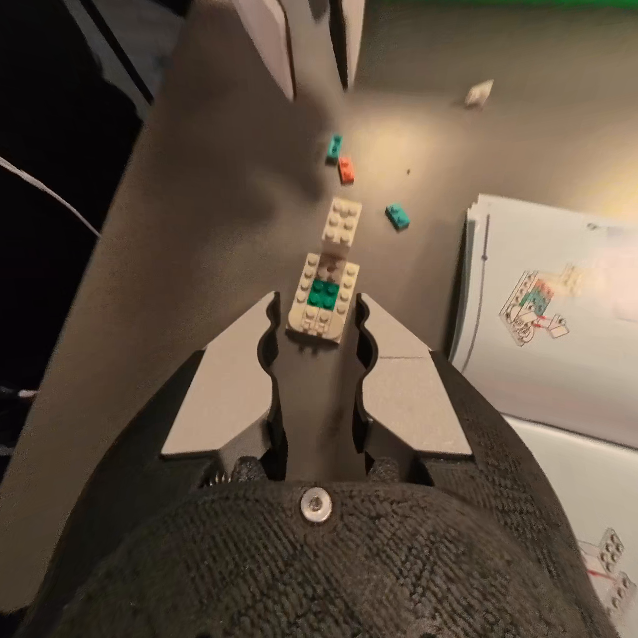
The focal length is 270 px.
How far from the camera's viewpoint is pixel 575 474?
0.444 ft

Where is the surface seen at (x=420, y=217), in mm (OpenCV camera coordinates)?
(64, -65, 170)

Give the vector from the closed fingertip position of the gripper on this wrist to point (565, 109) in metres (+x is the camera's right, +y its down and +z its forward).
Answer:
(0.170, -0.130, 0.031)

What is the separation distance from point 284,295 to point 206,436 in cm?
10.5

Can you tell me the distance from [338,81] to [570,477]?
0.922ft

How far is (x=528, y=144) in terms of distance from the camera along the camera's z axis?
0.589 ft

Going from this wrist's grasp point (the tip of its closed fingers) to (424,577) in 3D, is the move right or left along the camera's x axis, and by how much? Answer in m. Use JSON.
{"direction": "right", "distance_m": 0.017}

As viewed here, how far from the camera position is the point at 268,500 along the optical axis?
0.051 m

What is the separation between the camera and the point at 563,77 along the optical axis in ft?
0.623

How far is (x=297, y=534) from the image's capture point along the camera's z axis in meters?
0.046

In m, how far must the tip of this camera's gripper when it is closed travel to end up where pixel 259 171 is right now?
0.098

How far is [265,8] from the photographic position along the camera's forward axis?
116mm

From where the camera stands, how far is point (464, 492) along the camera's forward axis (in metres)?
0.055

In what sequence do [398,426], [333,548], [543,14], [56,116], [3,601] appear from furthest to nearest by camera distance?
1. [543,14]
2. [56,116]
3. [3,601]
4. [398,426]
5. [333,548]

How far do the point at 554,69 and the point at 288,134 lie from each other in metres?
0.197

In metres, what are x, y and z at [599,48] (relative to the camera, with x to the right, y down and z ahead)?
(0.204, -0.197, 0.194)

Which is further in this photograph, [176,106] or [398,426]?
[176,106]

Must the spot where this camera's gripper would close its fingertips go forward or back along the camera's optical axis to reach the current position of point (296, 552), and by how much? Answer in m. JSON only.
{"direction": "back", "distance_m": 0.109}

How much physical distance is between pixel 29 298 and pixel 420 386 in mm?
270

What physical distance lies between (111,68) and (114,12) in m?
0.367

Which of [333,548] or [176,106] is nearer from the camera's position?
[333,548]

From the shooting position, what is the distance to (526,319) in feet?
0.437

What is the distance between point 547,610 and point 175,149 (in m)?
0.252

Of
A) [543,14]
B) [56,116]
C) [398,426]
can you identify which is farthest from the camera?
[543,14]

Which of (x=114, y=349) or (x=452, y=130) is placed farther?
(x=452, y=130)

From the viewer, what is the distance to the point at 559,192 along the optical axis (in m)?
0.171

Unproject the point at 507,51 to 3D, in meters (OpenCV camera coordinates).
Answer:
(0.138, -0.195, 0.196)
